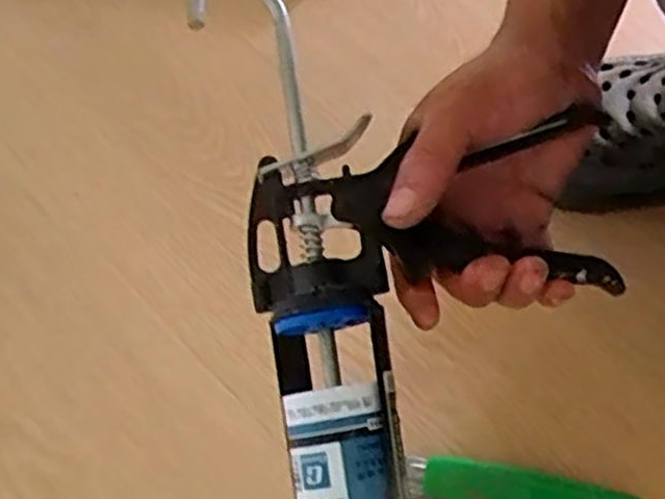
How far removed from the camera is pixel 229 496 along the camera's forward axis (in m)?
0.473

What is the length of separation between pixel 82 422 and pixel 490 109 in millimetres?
319

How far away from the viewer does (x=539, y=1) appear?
0.377m

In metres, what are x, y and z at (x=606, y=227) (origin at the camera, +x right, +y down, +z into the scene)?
(0.195, -0.016, 0.534)

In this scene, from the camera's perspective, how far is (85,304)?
53.4 centimetres

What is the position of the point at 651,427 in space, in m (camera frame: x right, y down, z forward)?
(0.208, 0.116, 0.477)

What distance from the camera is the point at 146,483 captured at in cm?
47.4

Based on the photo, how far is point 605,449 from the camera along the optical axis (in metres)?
0.474

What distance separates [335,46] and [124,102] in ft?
0.602

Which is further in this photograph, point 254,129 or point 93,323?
point 254,129

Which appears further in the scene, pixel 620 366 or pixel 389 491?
pixel 620 366

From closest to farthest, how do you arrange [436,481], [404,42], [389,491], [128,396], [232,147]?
[389,491] < [436,481] < [128,396] < [232,147] < [404,42]

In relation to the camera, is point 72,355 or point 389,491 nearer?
point 389,491

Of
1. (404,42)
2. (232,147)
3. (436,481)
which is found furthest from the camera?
(404,42)

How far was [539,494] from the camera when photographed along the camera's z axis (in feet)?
1.448

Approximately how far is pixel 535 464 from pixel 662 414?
0.301 feet

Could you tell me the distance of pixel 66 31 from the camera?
0.686m

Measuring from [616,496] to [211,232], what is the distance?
0.336 metres

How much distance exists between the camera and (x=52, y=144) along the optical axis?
0.613 m

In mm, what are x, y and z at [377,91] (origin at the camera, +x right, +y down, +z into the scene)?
(41, -142, 701)

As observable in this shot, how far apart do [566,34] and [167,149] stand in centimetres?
35.8

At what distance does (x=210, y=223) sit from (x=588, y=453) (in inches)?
12.51

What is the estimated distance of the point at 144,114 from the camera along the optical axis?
0.664 metres
